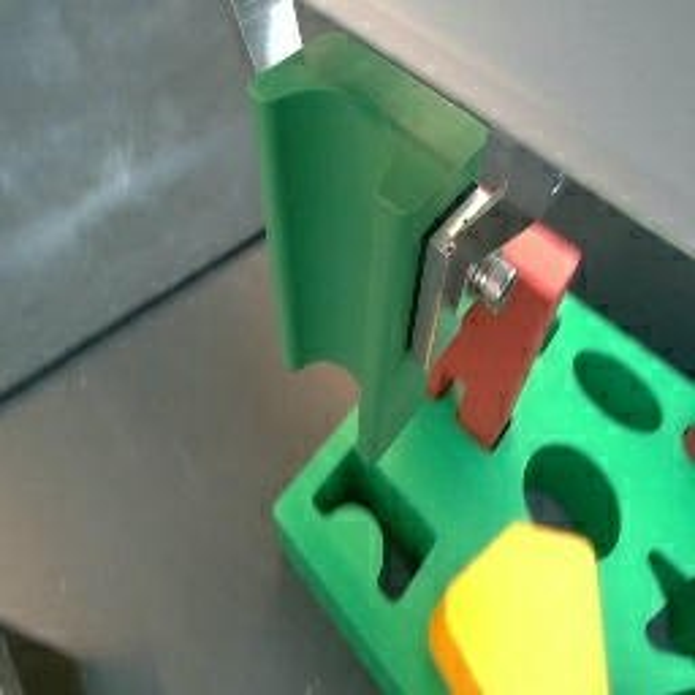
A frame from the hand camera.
quick q: the spot at pixel column 175, row 538 farther from cam than the spot at pixel column 628, row 313? Yes or no?
Answer: No
Answer this for the image: the spot at pixel column 202, row 93 closer to the camera than the spot at pixel column 17, row 441? Yes or no?
Answer: No
So is the spot at pixel column 96, row 297 further from the camera than 440 millimetres, would you say? Yes or no?
Answer: No
Tell me if the spot at pixel column 58, row 419 is beyond 480 millimetres from the camera. Yes or no?
Answer: No
What's the z-distance of the spot at pixel column 433, row 460 from the camera?
Answer: 247 millimetres
